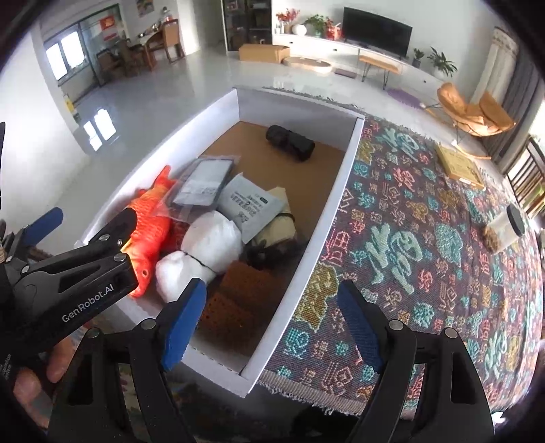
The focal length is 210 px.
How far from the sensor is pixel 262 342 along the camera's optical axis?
0.174m

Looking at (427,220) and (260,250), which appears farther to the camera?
(427,220)

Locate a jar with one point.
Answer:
[507,224]

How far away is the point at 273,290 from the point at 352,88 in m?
2.308

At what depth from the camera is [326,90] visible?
1.702 m

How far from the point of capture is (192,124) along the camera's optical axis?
1.175 feet

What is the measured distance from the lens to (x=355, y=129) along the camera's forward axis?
333 mm

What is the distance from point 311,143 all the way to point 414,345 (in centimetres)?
40.2

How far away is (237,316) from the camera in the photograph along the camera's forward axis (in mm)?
233

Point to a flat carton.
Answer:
(459, 165)

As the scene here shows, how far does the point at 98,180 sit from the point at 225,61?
94.10 inches

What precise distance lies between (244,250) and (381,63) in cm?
271.0

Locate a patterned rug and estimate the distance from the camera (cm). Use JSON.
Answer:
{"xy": [425, 245], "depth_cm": 32.4}

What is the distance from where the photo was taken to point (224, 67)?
218.2cm

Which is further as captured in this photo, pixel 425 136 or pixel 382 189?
pixel 425 136

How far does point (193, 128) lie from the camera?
369mm

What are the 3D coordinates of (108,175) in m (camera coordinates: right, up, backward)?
(-1.300, 0.406, -1.301)

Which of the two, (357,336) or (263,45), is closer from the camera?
(357,336)

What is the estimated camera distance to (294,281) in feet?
0.668

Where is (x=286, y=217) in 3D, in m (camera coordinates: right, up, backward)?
(0.026, 0.011, -0.313)
